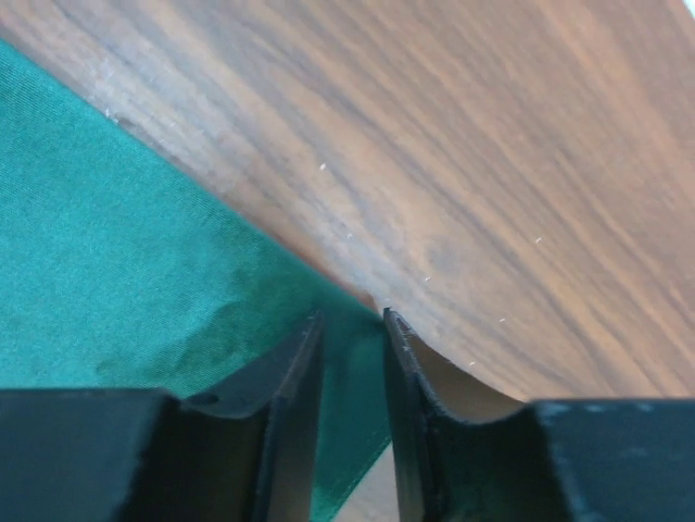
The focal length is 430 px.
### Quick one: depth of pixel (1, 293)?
About 12.8 centimeters.

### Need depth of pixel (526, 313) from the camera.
About 17.5 centimeters.

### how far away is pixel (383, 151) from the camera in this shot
About 15.4 centimeters.

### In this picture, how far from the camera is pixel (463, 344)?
About 16.9 centimeters.

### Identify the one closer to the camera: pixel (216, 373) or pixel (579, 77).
Pixel (216, 373).

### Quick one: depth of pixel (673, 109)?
About 18.6 centimeters.

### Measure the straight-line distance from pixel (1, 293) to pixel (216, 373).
About 6.8 centimeters.

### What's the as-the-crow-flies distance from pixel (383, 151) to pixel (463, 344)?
About 8.0 centimeters.

